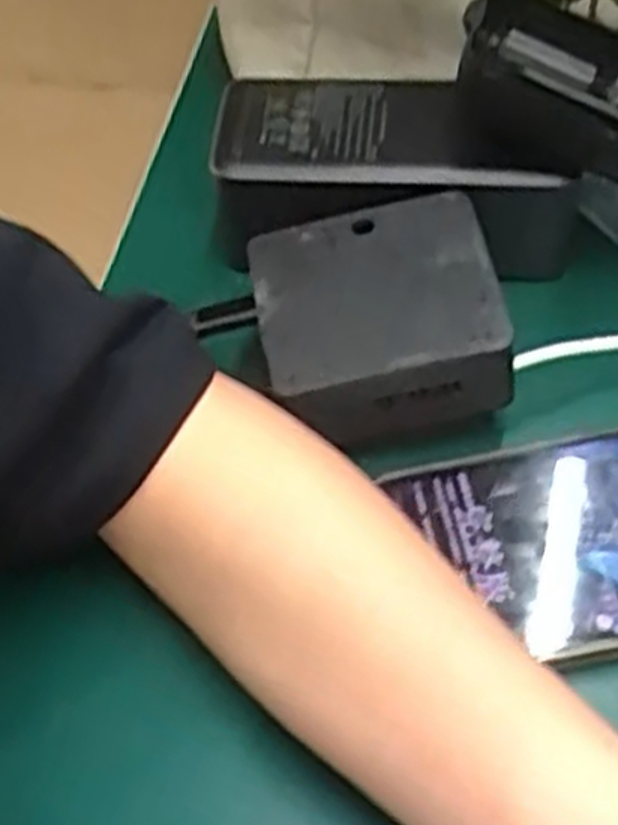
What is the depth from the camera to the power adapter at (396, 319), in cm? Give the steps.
Opposite edges: (263, 357), (505, 301)
Actual size across the line of sight ≈ 8.2 cm
Size in pixels = √((505 − 263)² + (357 − 301)²) = 248 px
Focal length ≈ 1090 px
Distance = focal length × actual size / size in pixels = 1090 × 8.2 / 248 = 36.0 cm
